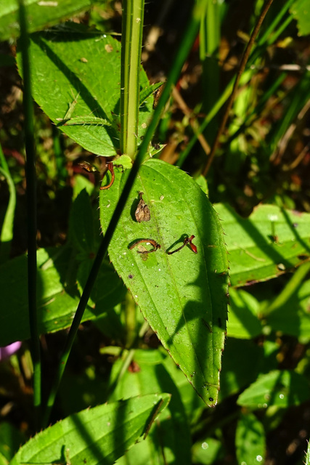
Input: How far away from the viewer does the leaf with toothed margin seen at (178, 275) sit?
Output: ~13.4 cm
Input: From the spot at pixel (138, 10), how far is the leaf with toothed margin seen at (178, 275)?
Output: ~5.1 cm
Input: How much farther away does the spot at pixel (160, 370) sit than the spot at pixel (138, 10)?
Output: ~5.8 cm
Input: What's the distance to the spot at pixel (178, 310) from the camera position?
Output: ~13.1 cm
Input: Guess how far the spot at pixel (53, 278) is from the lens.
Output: ~16.2 cm
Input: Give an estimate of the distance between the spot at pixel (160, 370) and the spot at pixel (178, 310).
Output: ~5.5 cm
